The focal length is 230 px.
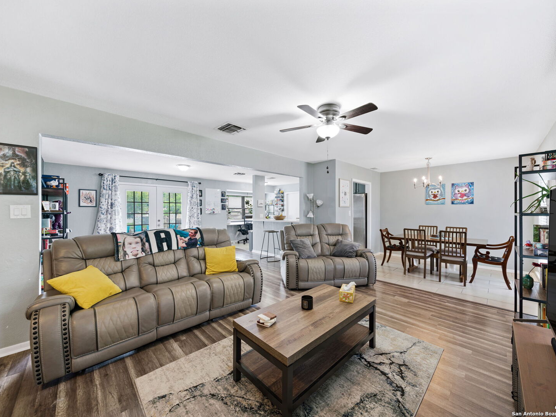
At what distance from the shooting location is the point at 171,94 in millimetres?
2320

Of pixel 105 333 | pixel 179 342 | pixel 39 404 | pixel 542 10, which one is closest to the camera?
pixel 542 10

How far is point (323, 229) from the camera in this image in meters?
4.57

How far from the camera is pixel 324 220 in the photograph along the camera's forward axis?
5.48m

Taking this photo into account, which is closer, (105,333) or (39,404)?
(39,404)

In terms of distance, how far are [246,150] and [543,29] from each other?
3.57 metres

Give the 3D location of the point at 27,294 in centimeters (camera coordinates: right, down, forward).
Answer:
(-243, 83, 231)

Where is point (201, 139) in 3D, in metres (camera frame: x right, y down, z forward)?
(-1.16, -1.05, 3.58)

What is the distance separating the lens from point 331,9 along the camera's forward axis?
1.30 m

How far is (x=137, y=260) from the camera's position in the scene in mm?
2785

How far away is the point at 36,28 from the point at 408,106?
309 cm

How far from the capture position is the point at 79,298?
6.78 feet

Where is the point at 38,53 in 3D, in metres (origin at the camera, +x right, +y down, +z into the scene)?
(-1.75, -1.13, 1.74)

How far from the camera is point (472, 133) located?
10.8 ft

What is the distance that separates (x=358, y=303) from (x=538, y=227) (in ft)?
6.89

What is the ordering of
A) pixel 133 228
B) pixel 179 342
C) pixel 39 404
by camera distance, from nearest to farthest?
pixel 39 404 → pixel 179 342 → pixel 133 228

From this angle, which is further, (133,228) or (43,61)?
(133,228)

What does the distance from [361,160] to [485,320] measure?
353cm

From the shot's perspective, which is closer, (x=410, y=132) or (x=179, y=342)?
(x=179, y=342)

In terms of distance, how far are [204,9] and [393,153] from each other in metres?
4.22

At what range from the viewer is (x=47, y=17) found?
1410mm

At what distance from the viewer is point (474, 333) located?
2.42 meters

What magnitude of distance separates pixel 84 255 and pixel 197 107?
6.47 feet
